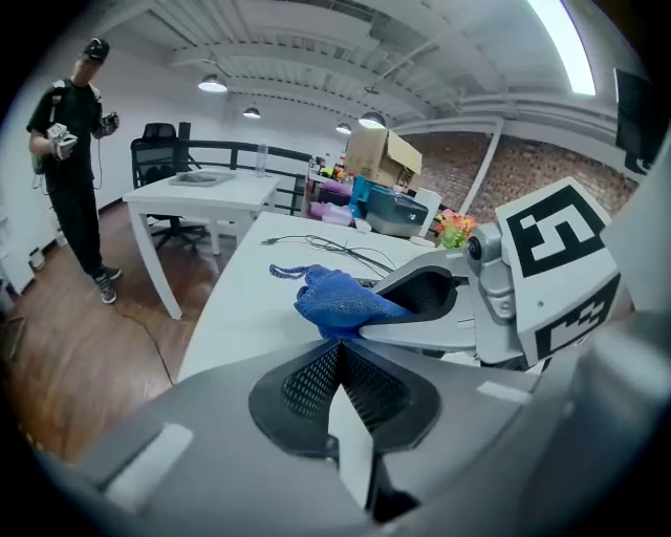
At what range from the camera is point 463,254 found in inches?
4.52

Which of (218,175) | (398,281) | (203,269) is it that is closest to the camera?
(398,281)

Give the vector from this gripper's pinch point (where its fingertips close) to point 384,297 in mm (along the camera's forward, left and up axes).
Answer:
(43, -38, 22)

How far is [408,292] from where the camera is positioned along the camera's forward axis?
15.3cm

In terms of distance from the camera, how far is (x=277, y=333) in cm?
16.4

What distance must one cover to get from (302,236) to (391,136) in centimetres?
76.0

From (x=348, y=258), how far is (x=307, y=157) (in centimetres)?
136.7

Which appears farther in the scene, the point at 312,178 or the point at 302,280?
the point at 312,178

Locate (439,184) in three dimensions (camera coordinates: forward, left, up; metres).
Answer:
(2.319, -1.780, 1.427)

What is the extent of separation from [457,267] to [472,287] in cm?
2.6

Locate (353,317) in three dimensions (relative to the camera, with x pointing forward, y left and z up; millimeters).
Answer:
(131, -14, -44)

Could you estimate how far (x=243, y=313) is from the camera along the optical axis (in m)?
0.17

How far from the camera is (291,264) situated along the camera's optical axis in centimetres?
27.0

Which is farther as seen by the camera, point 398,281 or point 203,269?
point 203,269

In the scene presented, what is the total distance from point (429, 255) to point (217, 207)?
584 millimetres

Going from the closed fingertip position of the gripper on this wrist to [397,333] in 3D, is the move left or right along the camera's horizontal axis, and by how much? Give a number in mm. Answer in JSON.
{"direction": "right", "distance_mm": 38}

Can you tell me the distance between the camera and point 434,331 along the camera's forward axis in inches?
3.78

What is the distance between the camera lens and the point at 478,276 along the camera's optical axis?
0.09 m

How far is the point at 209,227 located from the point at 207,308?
5.823 feet

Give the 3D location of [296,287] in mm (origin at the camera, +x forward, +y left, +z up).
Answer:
(228, 61, -33)

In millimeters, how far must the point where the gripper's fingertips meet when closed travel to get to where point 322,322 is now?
31

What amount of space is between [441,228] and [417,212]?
189 millimetres

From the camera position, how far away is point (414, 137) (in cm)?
283.6

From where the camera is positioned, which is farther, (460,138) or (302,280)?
(460,138)

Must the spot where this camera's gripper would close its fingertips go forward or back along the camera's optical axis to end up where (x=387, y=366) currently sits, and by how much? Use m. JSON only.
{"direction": "back", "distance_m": 0.043}

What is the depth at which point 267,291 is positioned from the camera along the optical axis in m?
0.21

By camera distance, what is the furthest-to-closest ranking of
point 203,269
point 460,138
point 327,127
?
1. point 327,127
2. point 460,138
3. point 203,269
